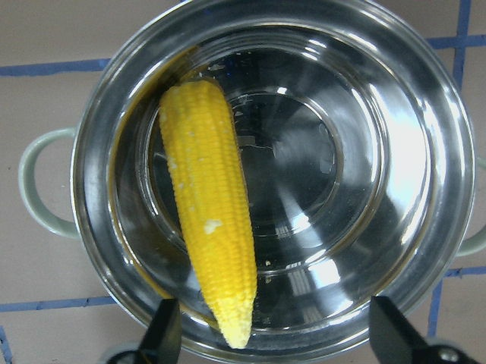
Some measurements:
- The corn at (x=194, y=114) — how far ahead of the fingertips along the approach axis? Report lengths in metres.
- Roughly 0.058 m ahead of the tips.
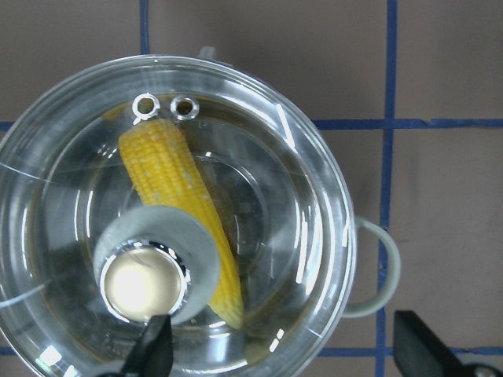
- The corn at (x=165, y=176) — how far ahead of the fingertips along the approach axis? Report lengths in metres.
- Roughly 0.117 m ahead of the tips.
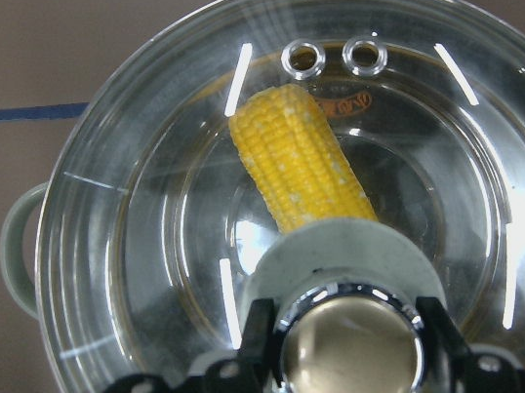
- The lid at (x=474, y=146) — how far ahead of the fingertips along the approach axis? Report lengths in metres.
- Roughly 0.105 m ahead of the tips.
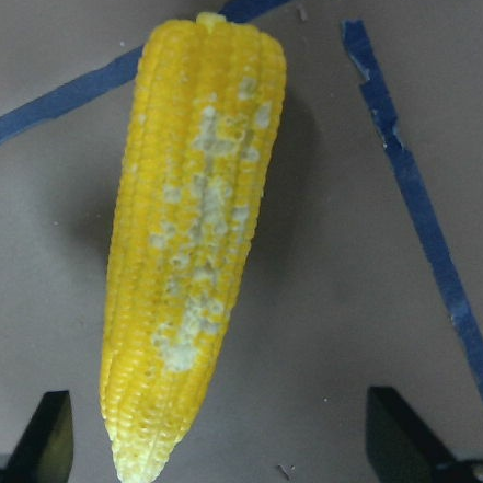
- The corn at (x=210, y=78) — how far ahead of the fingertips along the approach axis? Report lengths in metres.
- Roughly 0.007 m ahead of the tips.
